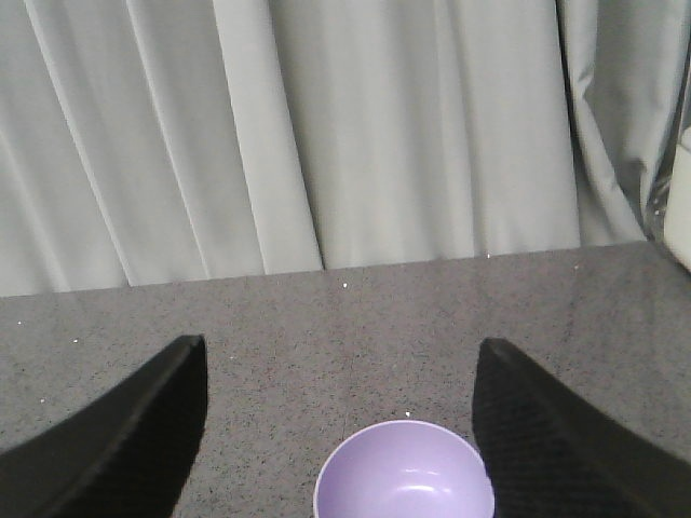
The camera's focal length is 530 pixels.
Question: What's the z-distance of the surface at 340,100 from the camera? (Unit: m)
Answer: 0.727 m.

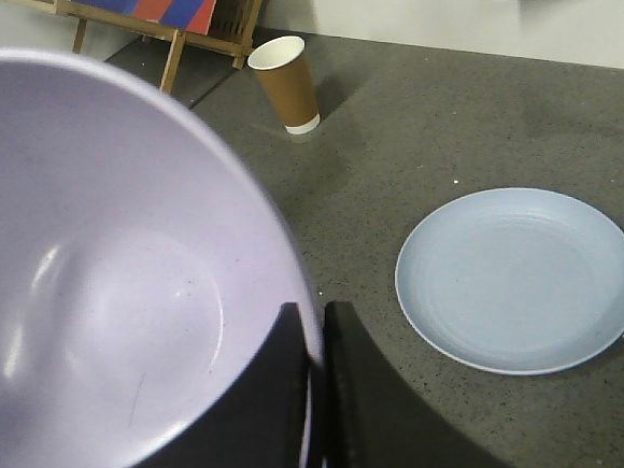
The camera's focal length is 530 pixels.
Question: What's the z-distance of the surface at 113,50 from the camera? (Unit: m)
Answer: 1.343 m.

